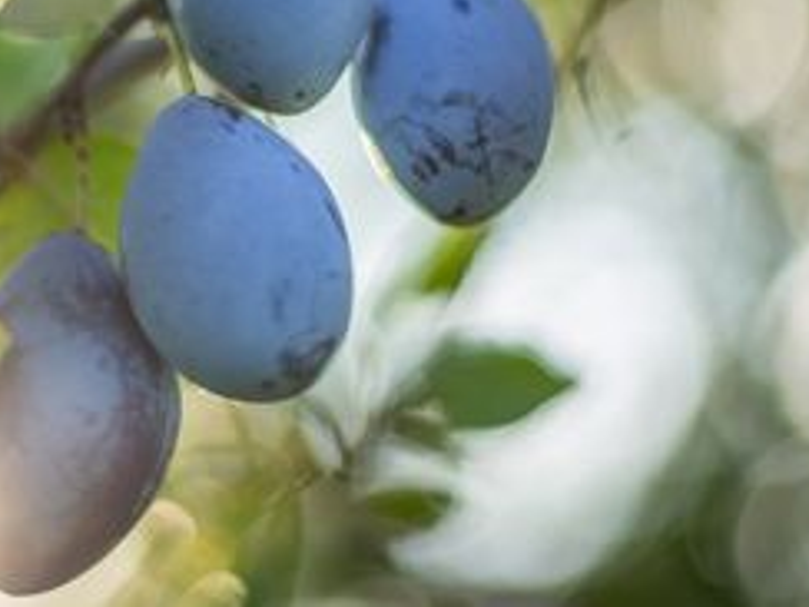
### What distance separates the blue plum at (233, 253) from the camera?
roughly 53.9 cm

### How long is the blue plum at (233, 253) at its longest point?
roughly 4.1 cm

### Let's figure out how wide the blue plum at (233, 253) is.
roughly 2.9 cm

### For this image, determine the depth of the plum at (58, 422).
roughly 54.5 cm

